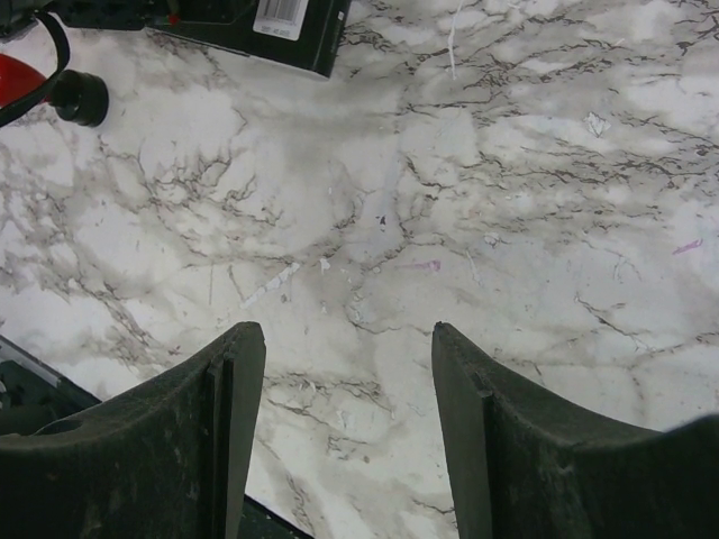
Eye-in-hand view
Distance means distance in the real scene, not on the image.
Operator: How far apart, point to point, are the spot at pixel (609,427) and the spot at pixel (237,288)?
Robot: The distance is about 28.5 centimetres.
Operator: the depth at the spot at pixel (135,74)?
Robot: It's about 36.7 centimetres away.
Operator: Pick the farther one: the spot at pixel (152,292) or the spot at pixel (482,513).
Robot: It's the spot at pixel (152,292).
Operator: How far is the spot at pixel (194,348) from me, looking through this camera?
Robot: 35.5 centimetres or so.
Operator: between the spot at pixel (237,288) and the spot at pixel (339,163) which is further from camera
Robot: It would be the spot at pixel (237,288).
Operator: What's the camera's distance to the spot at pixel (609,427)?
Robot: Looks like 7.0 centimetres.
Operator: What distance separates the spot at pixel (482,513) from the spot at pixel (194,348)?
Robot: About 30.5 centimetres, straight-line.
